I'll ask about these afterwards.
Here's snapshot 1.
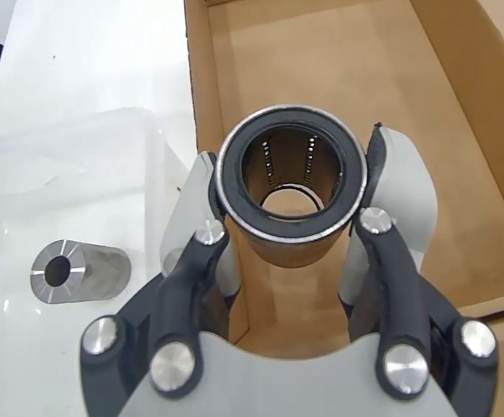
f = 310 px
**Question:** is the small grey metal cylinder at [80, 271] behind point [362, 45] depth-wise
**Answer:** no

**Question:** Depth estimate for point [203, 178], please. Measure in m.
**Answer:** 0.111 metres

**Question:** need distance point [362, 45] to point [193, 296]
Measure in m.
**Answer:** 0.266 metres

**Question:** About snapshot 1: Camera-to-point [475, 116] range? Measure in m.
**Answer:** 0.208 metres

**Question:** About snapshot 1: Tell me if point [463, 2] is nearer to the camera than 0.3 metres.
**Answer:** yes

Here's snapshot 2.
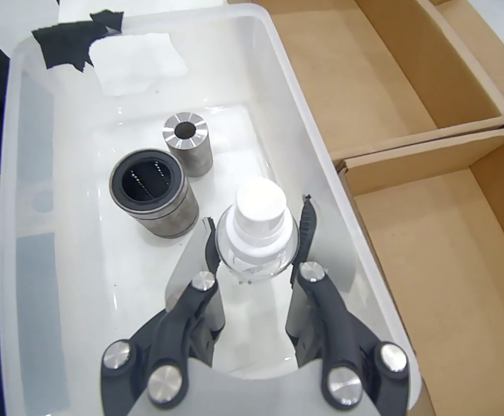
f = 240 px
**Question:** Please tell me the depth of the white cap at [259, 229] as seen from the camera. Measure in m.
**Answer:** 0.088 metres

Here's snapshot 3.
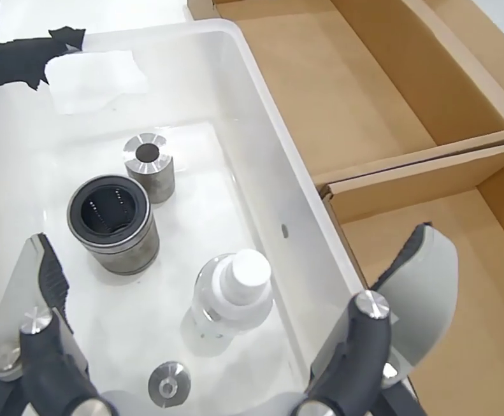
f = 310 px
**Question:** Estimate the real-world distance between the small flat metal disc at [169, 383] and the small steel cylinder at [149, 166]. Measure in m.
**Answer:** 0.147 metres

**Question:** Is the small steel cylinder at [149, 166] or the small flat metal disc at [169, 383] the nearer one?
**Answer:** the small flat metal disc

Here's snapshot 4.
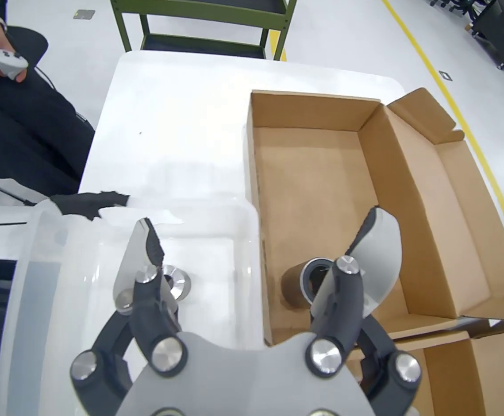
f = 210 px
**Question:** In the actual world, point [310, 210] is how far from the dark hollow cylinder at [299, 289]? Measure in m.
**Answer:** 0.132 metres

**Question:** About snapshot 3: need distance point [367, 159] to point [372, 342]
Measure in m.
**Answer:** 0.271 metres

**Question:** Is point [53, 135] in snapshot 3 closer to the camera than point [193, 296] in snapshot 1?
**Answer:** no

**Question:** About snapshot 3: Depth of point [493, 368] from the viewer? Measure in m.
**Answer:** 0.250 metres

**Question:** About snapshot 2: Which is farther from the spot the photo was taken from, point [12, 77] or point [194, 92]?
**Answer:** point [194, 92]

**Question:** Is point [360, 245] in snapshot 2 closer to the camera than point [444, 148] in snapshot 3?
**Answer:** yes

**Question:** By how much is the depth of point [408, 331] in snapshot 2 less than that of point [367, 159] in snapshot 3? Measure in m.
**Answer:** 0.118 metres

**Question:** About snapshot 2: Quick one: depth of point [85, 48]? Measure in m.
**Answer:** 0.192 metres

